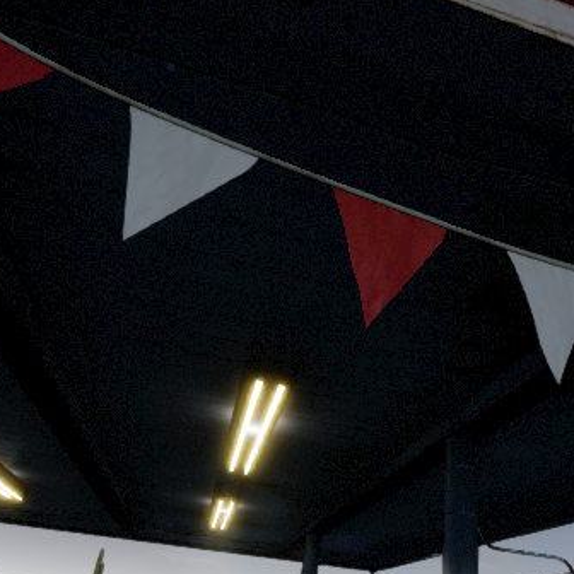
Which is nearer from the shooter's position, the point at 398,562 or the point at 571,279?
the point at 571,279

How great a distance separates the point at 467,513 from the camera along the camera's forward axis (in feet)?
13.2

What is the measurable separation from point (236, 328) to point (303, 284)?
0.80 metres

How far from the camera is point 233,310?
3.69 meters

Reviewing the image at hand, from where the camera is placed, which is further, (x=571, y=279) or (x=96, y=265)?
(x=96, y=265)

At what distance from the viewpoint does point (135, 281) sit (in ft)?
11.8

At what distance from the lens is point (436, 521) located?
8.38 meters

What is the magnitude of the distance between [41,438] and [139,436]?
1.46 m

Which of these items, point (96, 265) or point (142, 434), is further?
point (142, 434)

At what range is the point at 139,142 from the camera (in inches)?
57.8

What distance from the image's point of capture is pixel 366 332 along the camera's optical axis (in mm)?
3648

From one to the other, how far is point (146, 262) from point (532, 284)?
8.05ft

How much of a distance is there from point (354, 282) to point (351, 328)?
536mm

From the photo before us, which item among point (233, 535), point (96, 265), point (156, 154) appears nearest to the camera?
point (156, 154)

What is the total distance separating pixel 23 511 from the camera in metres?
12.5

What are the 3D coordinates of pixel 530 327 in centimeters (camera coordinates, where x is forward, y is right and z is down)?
(327, 154, 26)

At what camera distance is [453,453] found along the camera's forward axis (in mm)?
4342

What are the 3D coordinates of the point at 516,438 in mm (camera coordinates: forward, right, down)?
(4832, 2194, 1451)

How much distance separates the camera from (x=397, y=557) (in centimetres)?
1119

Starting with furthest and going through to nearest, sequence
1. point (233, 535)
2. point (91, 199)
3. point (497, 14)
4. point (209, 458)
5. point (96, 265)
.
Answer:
point (233, 535) → point (209, 458) → point (96, 265) → point (91, 199) → point (497, 14)

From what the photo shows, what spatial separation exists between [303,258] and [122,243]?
102 centimetres

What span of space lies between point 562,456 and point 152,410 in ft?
13.8

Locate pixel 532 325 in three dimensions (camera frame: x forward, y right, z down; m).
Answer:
(3.25, 1.54, 0.25)
